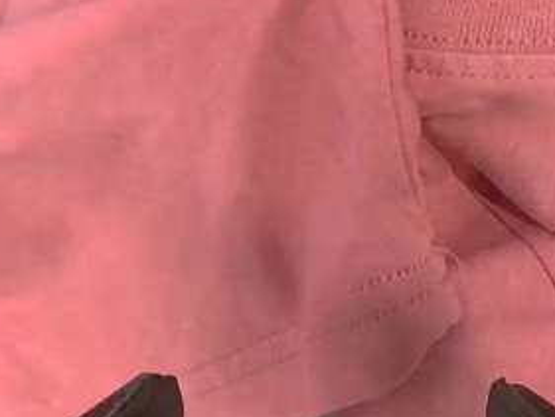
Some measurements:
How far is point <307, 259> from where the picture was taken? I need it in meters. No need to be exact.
From where the picture was taken, point <307, 259> is about 0.17 meters away.
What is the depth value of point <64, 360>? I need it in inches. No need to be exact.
Measured from the camera, point <64, 360> is 8 inches away.
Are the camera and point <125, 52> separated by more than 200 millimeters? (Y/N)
N.
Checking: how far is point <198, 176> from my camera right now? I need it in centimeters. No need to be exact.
In this image, the depth of point <198, 176> is roughly 18 centimeters.
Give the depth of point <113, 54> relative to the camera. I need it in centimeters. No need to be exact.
From where the picture was taken, point <113, 54> is about 17 centimeters away.
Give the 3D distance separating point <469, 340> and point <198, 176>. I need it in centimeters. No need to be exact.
The 3D distance between point <469, 340> and point <198, 176> comes to 7 centimeters.
